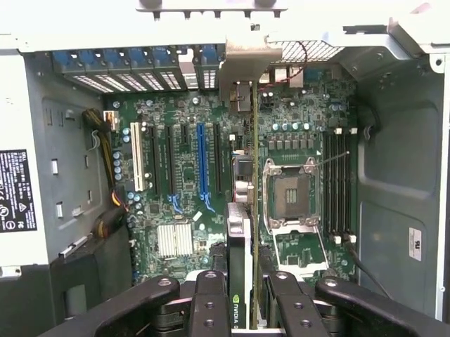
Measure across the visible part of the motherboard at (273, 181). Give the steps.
Real size ≈ 30.5 cm
Opposite edges: (126, 199), (355, 172)
Apparent size = √((355 − 126)² + (199 − 172)²) = 231 px
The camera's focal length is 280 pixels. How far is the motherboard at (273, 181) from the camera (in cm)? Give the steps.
Distance = focal length × real size / apparent size = 280 × 30.5 / 231 = 37.0 cm
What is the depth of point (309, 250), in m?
0.380
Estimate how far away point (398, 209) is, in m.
0.295
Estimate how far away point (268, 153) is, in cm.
36.5
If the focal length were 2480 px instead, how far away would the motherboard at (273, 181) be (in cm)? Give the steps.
Distance = focal length × real size / apparent size = 2480 × 30.5 / 231 = 327.4 cm
